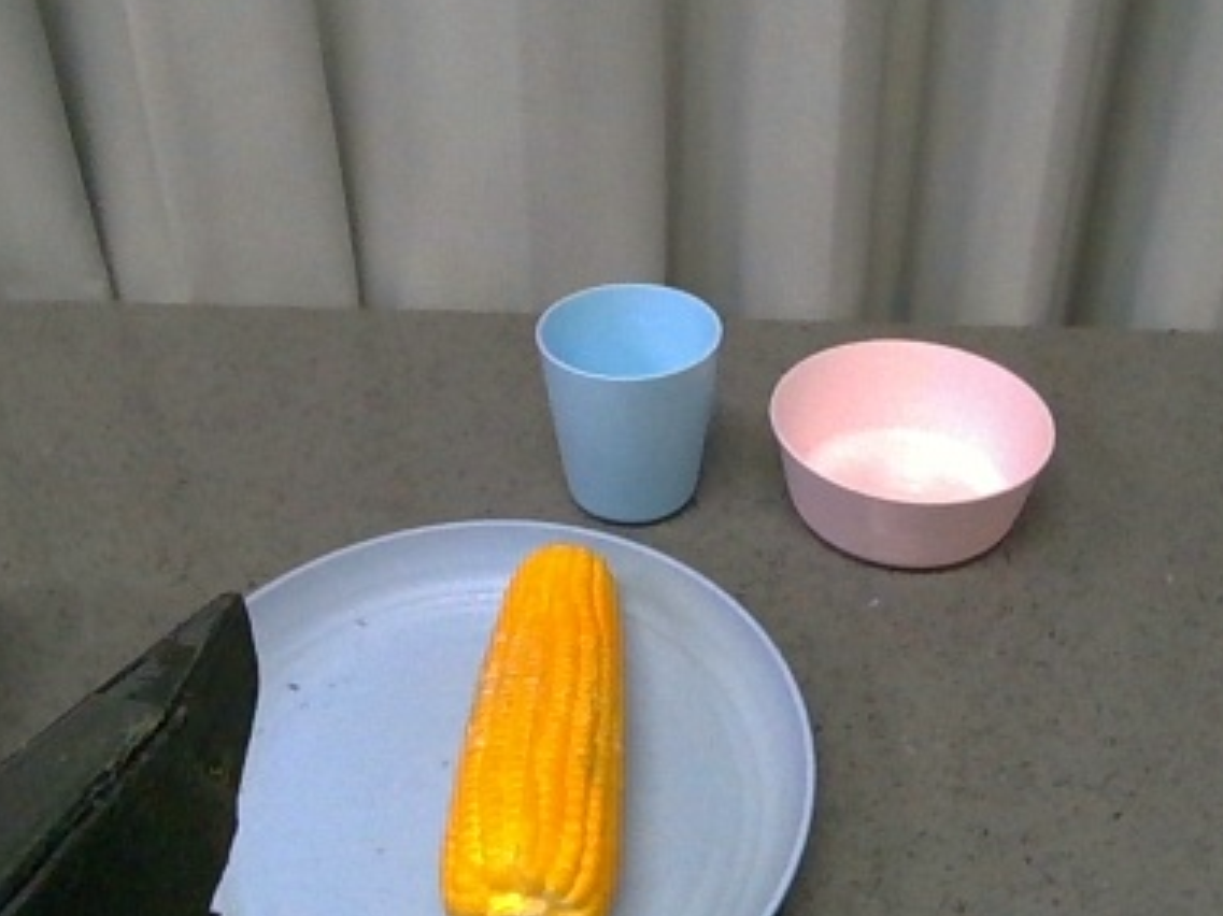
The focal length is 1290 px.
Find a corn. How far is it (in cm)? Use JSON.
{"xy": [534, 836], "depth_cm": 35.8}
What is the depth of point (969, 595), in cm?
51.5
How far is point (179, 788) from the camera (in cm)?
8.5
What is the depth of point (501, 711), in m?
0.399
